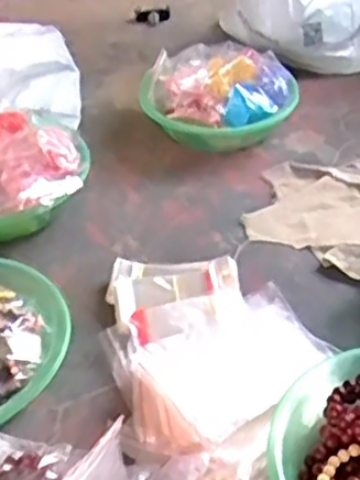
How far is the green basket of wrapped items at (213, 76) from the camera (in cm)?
112.2
